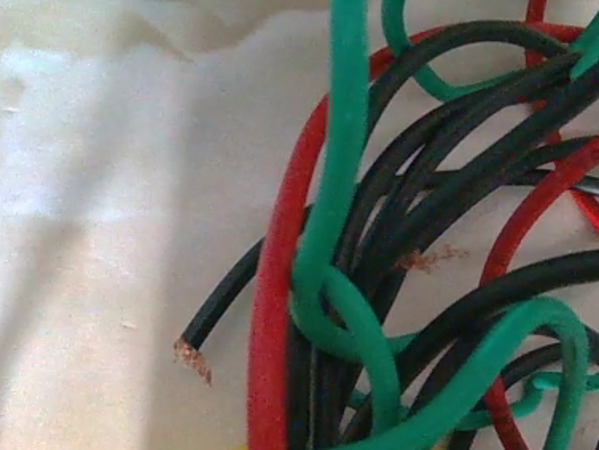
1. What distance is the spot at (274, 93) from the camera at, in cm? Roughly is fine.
11 cm.
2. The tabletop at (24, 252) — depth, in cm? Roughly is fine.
10 cm.
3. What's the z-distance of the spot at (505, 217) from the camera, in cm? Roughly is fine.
11 cm.
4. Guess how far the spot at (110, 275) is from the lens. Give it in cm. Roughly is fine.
10 cm.
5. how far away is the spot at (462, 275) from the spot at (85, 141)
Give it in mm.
66 mm.
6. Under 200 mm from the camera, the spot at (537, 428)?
Yes.
